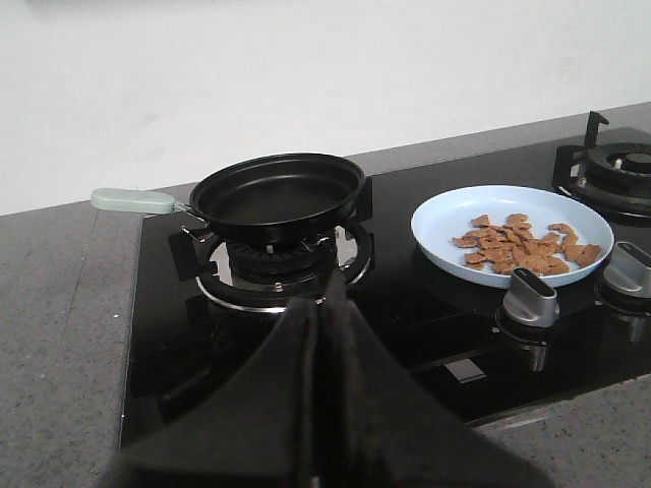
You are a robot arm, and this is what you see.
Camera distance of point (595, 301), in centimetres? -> The depth is 41.8 cm.
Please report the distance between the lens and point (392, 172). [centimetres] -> About 70.2 cm from the camera.
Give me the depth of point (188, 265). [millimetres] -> Roughly 464 mm.
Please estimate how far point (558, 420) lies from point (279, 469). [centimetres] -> Around 32.6 cm, point to point.
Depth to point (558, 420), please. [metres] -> That's 0.324 m.
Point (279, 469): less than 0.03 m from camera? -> no
